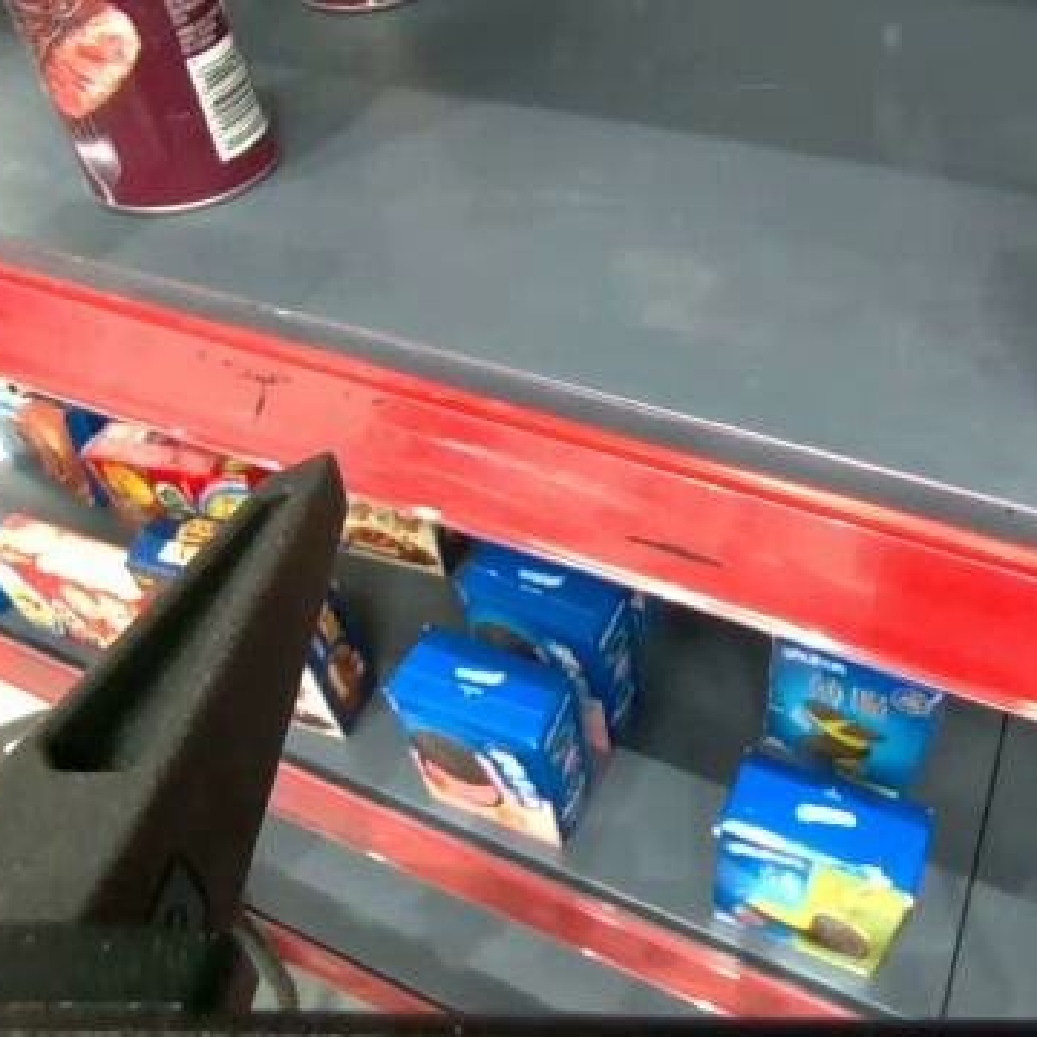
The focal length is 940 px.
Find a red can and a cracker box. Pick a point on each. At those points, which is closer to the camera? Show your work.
Red can: pixel (145, 76), depth ≈ 29.1 cm
Cracker box: pixel (825, 845), depth ≈ 45.9 cm
Compare the depths: 29.1 < 45.9
Answer: red can
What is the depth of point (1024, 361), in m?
0.26
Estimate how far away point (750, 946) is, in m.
0.55
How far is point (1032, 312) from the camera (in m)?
0.27
